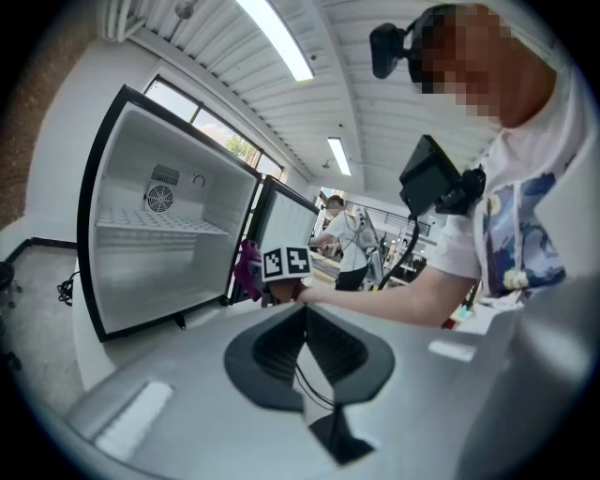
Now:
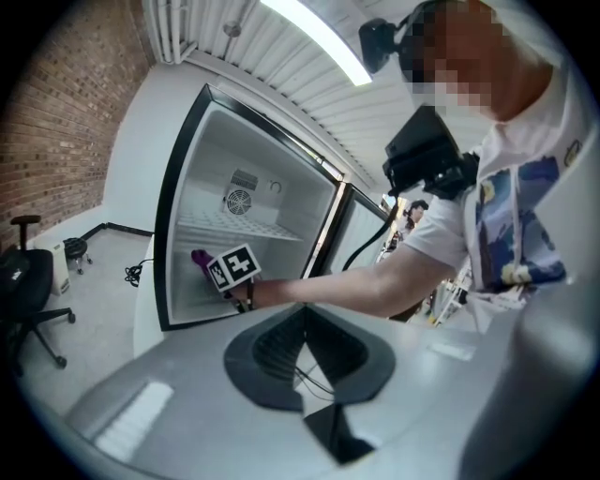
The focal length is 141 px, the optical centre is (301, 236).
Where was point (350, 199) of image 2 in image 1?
[270, 190]
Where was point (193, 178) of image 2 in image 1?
[112, 177]
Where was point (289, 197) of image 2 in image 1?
[213, 191]
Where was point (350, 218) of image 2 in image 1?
[271, 209]
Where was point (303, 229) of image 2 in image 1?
[227, 222]
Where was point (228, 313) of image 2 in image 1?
[159, 316]
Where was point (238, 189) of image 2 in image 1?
[159, 185]
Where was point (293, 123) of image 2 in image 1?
[232, 113]
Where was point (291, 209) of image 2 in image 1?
[215, 203]
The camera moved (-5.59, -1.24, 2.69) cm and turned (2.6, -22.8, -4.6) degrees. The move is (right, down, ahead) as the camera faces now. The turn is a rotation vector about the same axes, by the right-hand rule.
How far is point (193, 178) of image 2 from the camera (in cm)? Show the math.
Same point in image 1: (112, 177)
Lens distortion: too large to triangulate
Depth by eye ≈ 30.0 cm
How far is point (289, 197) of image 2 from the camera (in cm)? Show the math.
Same point in image 1: (213, 191)
Lens distortion: too large to triangulate
Depth by eye ≈ 49.1 cm
